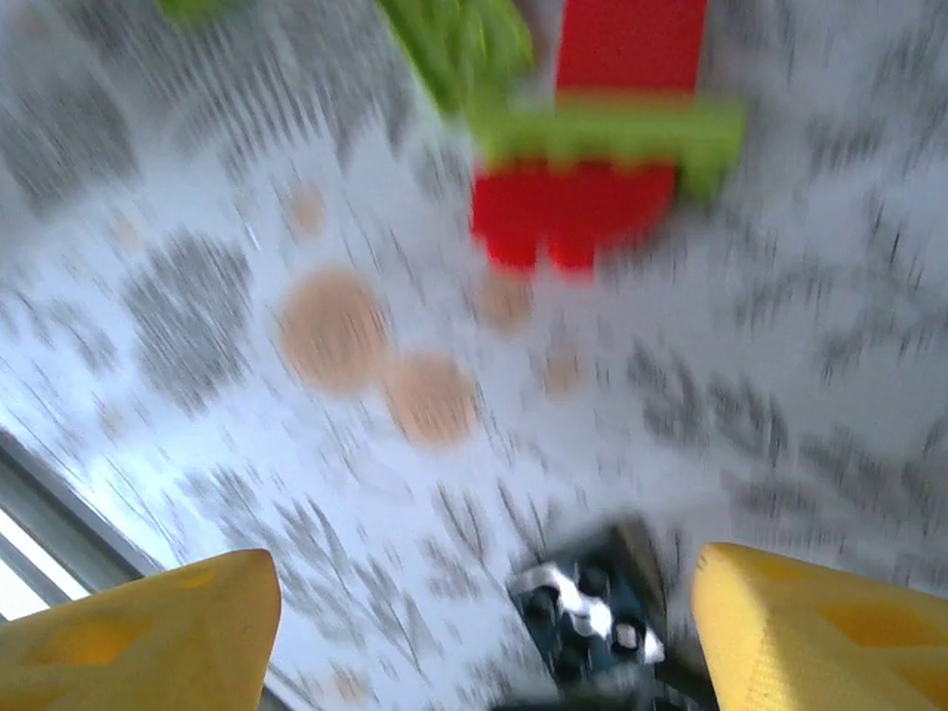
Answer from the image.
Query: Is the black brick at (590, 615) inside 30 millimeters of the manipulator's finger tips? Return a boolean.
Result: false
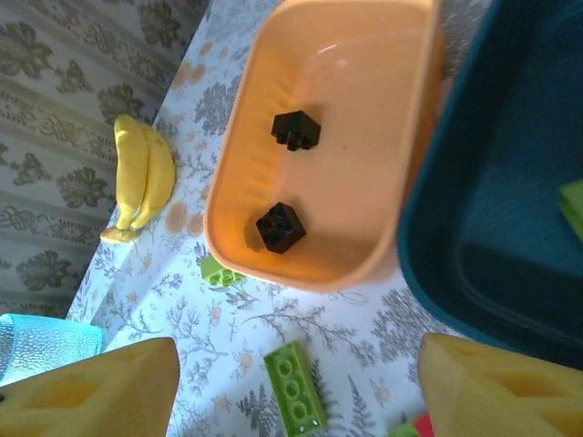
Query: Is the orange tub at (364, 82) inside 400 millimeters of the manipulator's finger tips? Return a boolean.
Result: true
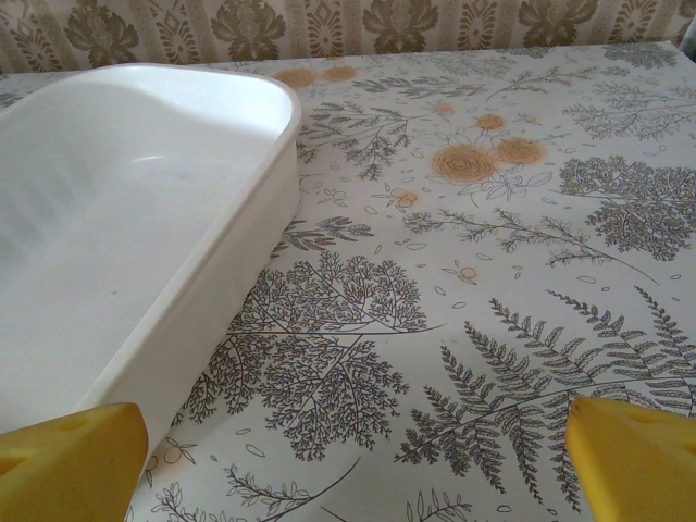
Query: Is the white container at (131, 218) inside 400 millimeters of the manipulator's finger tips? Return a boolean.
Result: true
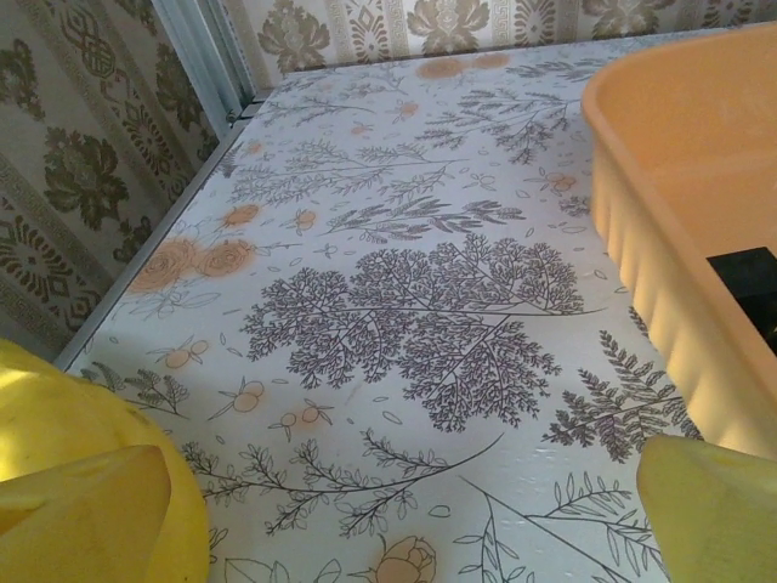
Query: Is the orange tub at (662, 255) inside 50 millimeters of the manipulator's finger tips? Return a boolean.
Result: false
